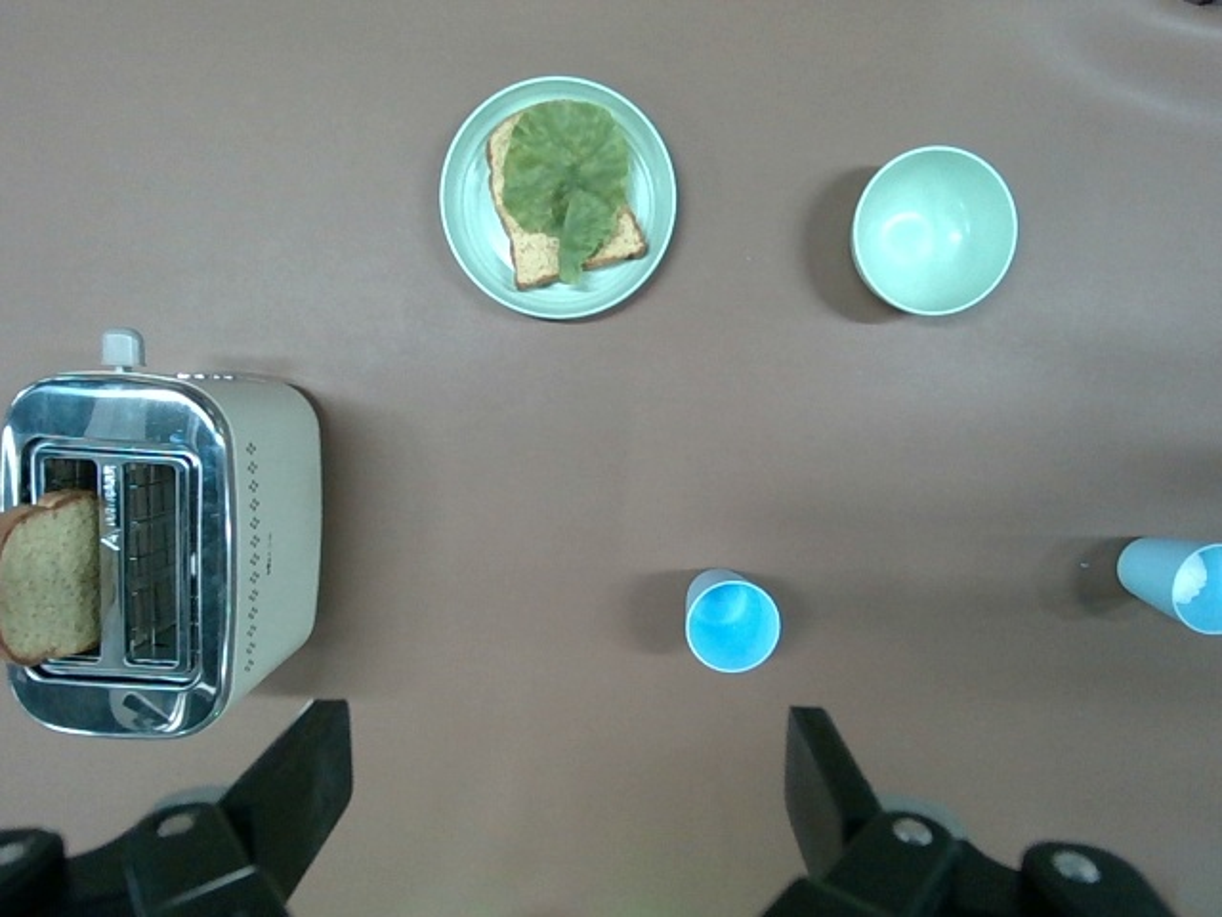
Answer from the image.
1. Choose right or left: which way should the pale green bowl at 934,232 move to be centred horizontally in this photo?
A: right
B: left
B
2. Is the pale green bowl at 934,232 narrow enough to be grasped by fingers that can open only to 28 cm?
A: No
B: Yes
B
3. Using the toaster as the anchor, say whether the pale green bowl at 934,232 is right or left of it in the image.
A: left
B: right
B
4. In this photo, which way must the toaster travel vertically to reach the pale green bowl at 934,232: up or down?
A: down
B: up
B
